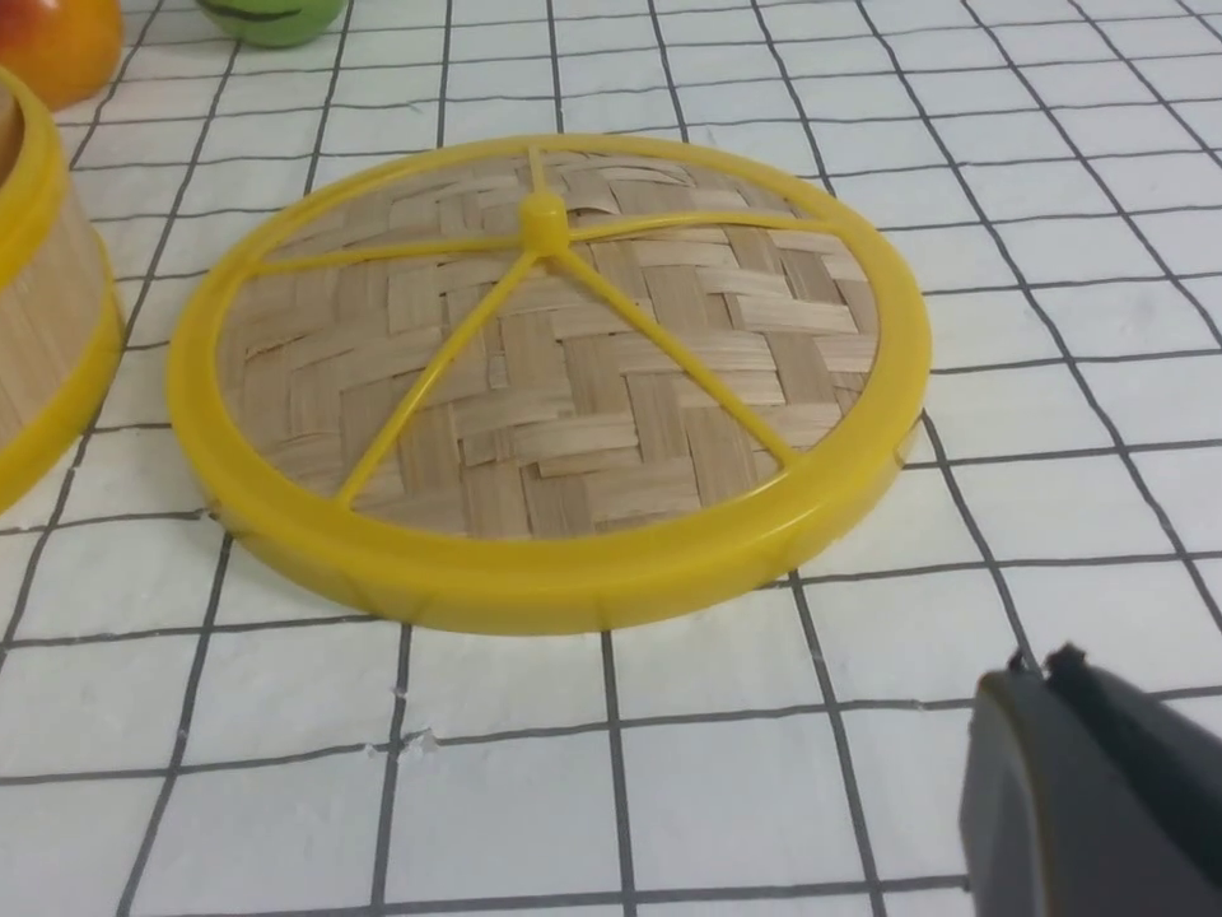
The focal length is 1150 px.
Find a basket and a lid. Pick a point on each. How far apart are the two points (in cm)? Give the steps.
Basket: at (549, 371), depth ≈ 30.3 cm
Lid: at (481, 291), depth ≈ 32.4 cm
Gap in the image plane ≈ 3.1 cm
Depth gap = 32.4 - 30.3 = 2.1 cm
Total distance = √(gap in the image plane² + depth gap²) = √(3.1² + 2.1²) = 3.7 cm
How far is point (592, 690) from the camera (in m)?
0.27
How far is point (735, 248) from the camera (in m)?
0.34
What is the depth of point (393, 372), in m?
0.31
